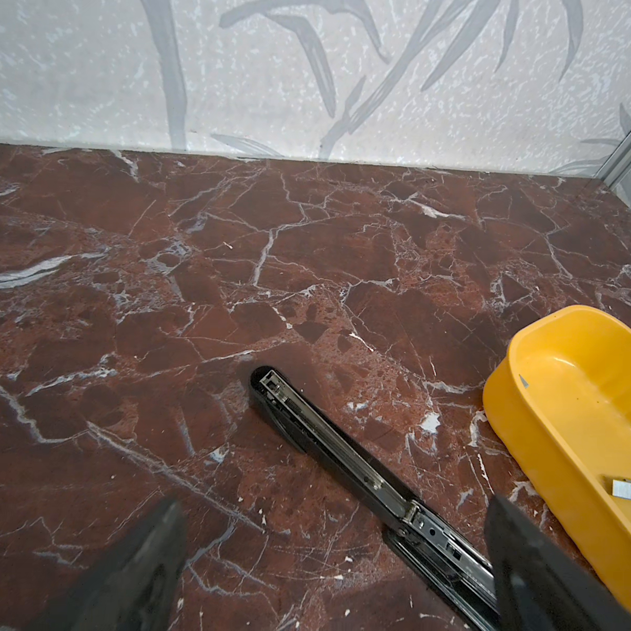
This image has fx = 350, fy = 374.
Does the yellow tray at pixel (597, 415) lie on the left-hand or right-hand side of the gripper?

Right

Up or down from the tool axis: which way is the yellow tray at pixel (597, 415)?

Down

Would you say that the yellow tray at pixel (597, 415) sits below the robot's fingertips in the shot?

No

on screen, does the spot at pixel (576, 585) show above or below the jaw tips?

Below

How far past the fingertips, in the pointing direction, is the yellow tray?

20.3 centimetres

